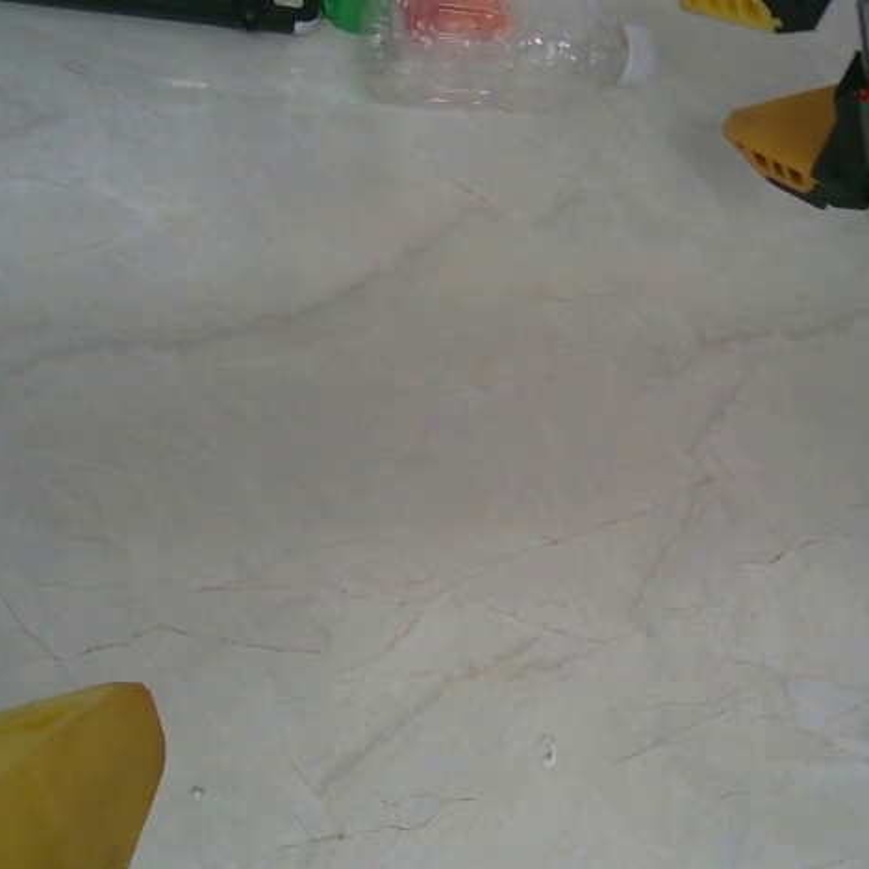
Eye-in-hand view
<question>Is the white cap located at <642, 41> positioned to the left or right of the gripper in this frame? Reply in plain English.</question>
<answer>In this image, the white cap located at <642, 41> sits on the gripper's right.</answer>
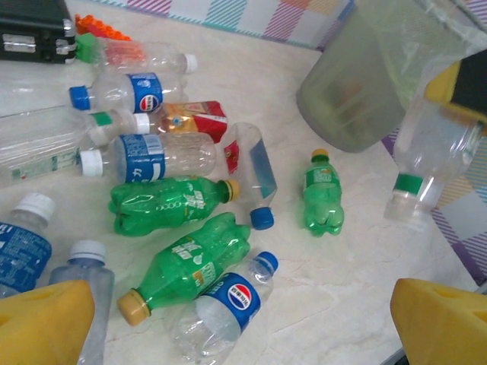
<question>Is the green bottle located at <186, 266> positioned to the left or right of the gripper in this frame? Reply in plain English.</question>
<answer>In this image, the green bottle located at <186, 266> sits on the gripper's left.</answer>
